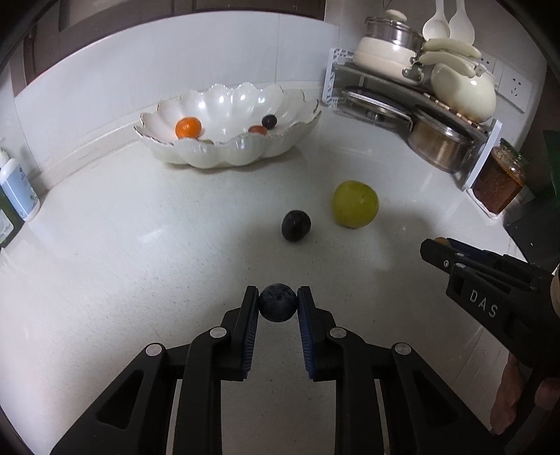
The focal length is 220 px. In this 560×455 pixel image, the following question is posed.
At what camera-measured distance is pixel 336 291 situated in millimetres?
177

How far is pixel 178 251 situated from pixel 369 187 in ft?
0.649

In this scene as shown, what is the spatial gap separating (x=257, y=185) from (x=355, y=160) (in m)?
0.171

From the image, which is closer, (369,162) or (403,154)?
(369,162)

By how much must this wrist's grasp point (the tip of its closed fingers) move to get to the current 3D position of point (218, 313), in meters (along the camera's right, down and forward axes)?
(-0.047, 0.025, 0.029)

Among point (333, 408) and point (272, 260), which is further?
point (272, 260)

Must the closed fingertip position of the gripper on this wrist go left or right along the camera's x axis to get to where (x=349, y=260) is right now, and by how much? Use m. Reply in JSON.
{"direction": "right", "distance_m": 0.068}

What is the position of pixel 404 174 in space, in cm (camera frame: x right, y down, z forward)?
(21.2, -10.6, 30.5)

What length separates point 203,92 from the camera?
0.361 metres

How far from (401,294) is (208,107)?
0.444m

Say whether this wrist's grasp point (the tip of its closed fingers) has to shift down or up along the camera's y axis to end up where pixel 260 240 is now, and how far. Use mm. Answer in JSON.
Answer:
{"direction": "up", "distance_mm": 32}

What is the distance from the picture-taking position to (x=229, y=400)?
0.386 ft

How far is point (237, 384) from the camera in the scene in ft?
0.413

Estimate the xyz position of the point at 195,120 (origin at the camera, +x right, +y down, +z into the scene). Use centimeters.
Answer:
(-13.6, -19.4, 29.7)

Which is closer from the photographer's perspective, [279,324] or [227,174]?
[279,324]

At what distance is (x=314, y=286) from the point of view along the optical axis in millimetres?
179

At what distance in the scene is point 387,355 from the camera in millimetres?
64

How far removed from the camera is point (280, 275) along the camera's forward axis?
0.184 meters

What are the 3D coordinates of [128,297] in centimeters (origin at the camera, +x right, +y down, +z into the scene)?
(-13.7, 5.4, 15.7)

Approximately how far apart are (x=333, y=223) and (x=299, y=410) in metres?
0.181

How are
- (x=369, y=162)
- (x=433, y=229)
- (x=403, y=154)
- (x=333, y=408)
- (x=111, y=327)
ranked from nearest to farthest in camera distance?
1. (x=333, y=408)
2. (x=111, y=327)
3. (x=433, y=229)
4. (x=369, y=162)
5. (x=403, y=154)

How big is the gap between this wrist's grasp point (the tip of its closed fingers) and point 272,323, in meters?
0.041

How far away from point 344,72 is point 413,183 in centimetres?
35.0

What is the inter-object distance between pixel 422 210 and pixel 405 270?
0.387 ft

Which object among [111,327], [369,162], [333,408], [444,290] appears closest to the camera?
[333,408]

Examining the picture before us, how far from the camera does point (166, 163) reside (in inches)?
11.18

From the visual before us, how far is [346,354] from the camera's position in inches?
2.45
